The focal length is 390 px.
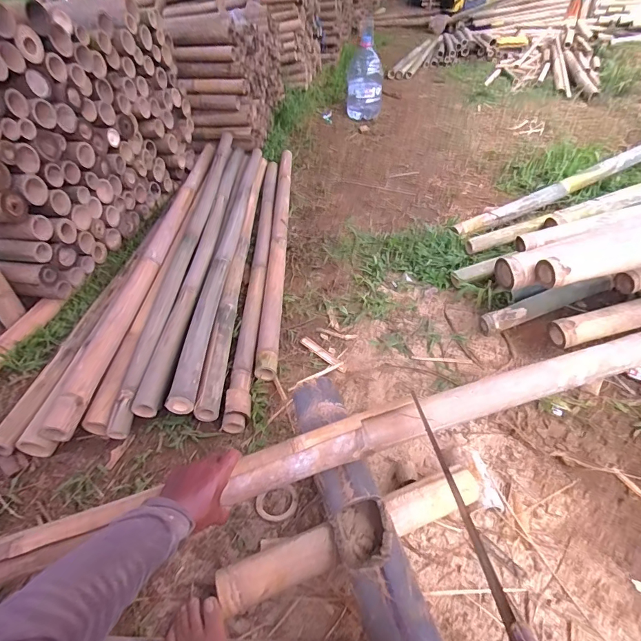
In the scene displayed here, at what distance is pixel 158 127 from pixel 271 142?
82.8 centimetres

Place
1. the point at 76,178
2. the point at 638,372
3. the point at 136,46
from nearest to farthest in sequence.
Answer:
the point at 638,372 < the point at 76,178 < the point at 136,46

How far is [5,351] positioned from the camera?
109.1 centimetres

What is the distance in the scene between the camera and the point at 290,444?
24.11 inches

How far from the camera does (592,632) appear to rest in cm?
62.9

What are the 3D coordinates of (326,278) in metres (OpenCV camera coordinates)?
(0.021, -0.149, 1.376)

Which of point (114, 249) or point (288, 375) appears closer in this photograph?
point (288, 375)

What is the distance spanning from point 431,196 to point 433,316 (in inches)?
35.44

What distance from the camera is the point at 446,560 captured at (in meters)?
0.711

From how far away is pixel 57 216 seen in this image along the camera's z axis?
4.013 ft

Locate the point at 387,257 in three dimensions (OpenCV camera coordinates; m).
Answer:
(0.252, -0.239, 1.461)

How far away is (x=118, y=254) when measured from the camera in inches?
59.26

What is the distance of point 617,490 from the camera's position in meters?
0.799

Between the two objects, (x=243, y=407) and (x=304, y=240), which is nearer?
(x=243, y=407)

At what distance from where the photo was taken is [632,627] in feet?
2.080

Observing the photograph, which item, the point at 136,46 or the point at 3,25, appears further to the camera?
the point at 136,46

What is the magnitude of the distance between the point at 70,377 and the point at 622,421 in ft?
4.360

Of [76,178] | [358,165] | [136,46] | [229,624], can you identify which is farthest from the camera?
[358,165]

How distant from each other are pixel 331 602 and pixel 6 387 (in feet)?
3.235

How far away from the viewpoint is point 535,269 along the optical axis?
0.853 metres

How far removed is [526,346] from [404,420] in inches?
25.62

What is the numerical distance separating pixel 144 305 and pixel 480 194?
1.636 metres

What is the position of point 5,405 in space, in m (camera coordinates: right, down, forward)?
(-0.792, 0.214, 0.967)
